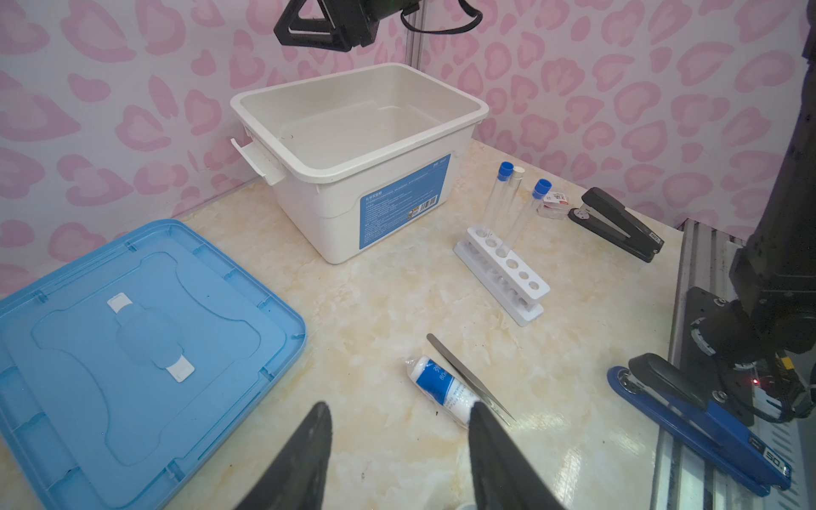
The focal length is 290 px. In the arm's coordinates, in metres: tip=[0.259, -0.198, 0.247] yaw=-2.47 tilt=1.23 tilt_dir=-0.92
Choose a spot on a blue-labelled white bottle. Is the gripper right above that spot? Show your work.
Blue-labelled white bottle: pixel (443, 388)
Going straight down, the gripper lands at: (376, 500)
Gap right in the picture: about 0.068 m
Gap up in the picture: about 0.087 m
Picture right, in the arm's axes = (cos(yaw), sin(yaw)) = (cos(-2.47), sin(-2.47)) = (-0.783, -0.622)
Picture up, in the arm's axes = (-sin(yaw), cos(yaw)) = (0.622, -0.783)
Move = gap right * picture right + gap up * picture up = 0.068 * (-0.783, -0.622) + 0.087 * (0.622, -0.783) = (0.001, -0.110) m
Target = tip + move = (0.259, -0.198) + (0.001, -0.110) = (0.260, -0.308) m
Distance to move = sqrt(0.001^2 + (-0.110)^2) = 0.110 m
Lined up (within 0.02 m)? 0.110 >= 0.02, so no
